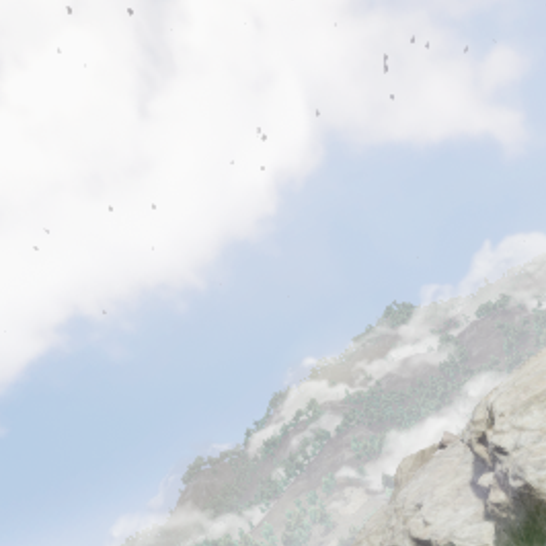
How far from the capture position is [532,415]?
6.78 m

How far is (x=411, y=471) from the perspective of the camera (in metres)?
13.6

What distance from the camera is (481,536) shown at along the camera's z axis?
357 inches

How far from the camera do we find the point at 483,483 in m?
8.94
